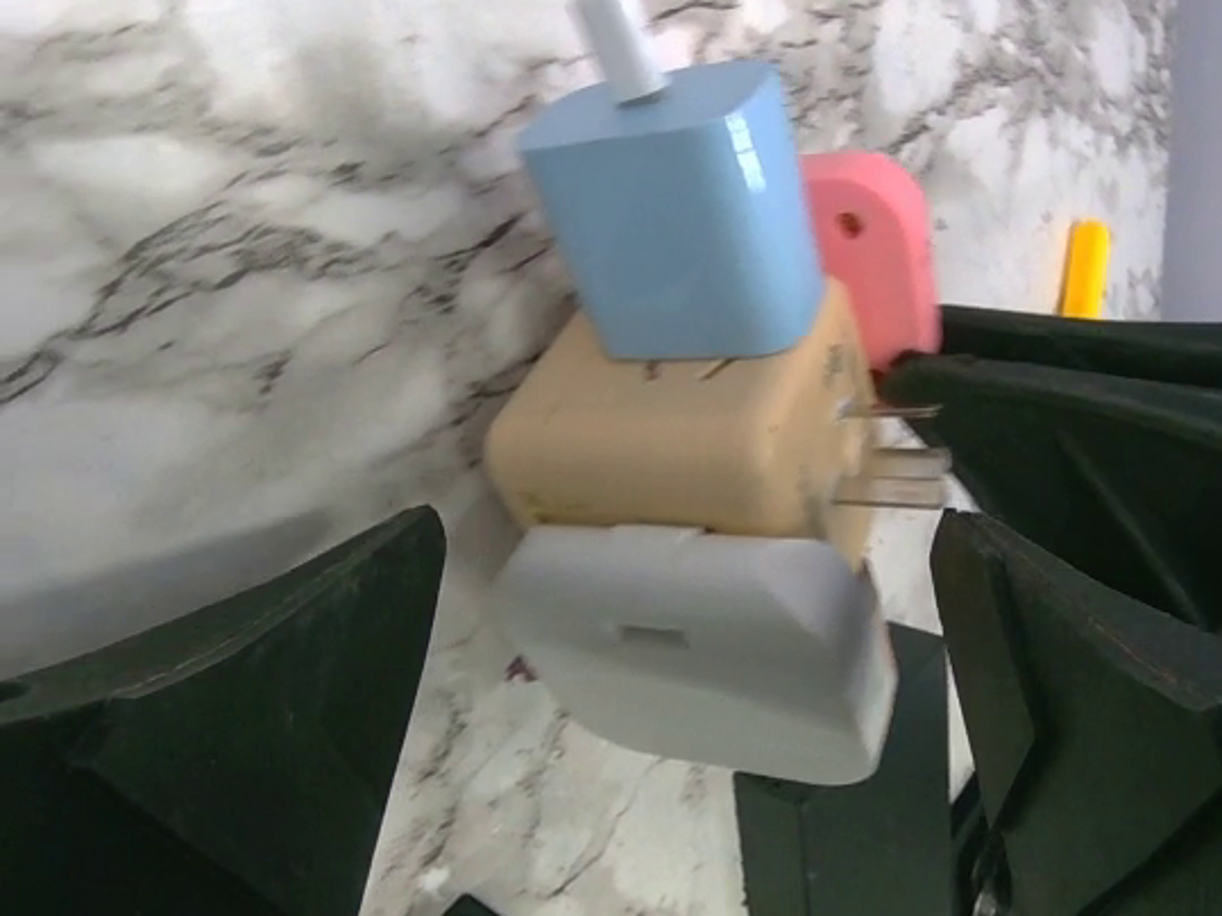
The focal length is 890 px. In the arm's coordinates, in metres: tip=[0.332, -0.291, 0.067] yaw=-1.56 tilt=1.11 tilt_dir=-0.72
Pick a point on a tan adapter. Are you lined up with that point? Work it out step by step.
Tan adapter: pixel (742, 447)
Spot straight below the gripper: (692, 531)
Error right in the image ≈ -0.002 m
Error up in the image ≈ 0.016 m
Image right, in the arm's axes = (cos(yaw), sin(yaw)) = (cos(-1.56), sin(-1.56)) = (0.011, -1.000)
Image up, in the arm's axes = (-sin(yaw), cos(yaw)) = (1.000, 0.011)
Move = error right * image right + error up * image up = -0.002 * (0.011, -1.000) + 0.016 * (1.000, 0.011) = (0.016, 0.002) m
Goal = tip + move = (0.332, -0.291) + (0.016, 0.002) = (0.348, -0.289) m
Distance to move = sqrt(0.016^2 + 0.002^2) = 0.016 m
Lined up (within 0.02 m)? 0.016 < 0.02, so yes
